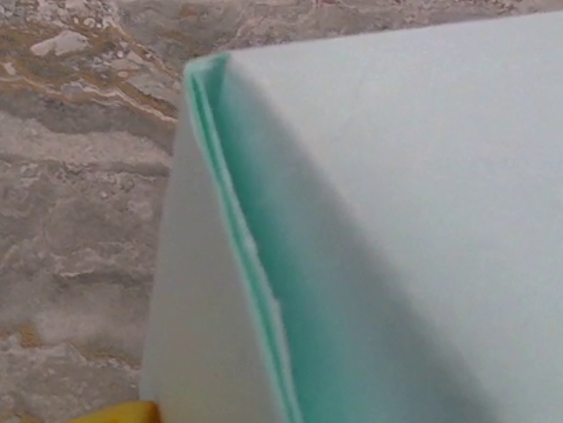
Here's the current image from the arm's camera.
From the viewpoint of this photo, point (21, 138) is 0.142 m away.
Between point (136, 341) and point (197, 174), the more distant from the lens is point (136, 341).
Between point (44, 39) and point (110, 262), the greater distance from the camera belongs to point (44, 39).
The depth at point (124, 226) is 0.141 m.
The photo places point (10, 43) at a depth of 0.153 m.
